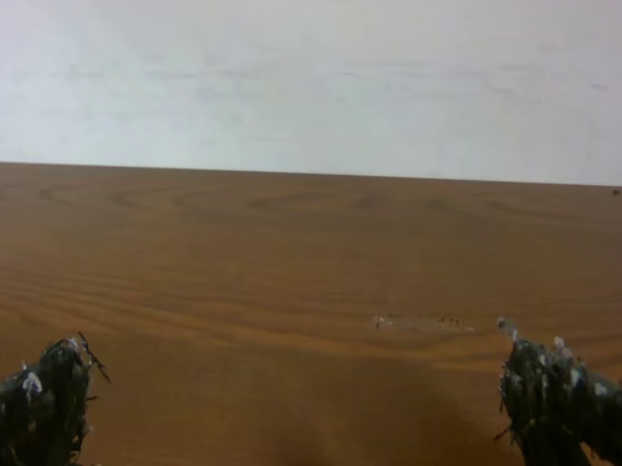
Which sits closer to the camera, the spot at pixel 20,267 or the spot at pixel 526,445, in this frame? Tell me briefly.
The spot at pixel 526,445.
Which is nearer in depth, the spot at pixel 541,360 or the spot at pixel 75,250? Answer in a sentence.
The closer one is the spot at pixel 541,360.
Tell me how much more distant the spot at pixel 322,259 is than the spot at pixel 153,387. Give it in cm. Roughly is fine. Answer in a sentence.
The spot at pixel 322,259 is 14 cm farther back.
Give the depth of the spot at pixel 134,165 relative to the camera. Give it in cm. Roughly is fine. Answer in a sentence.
I'd estimate 64 cm.
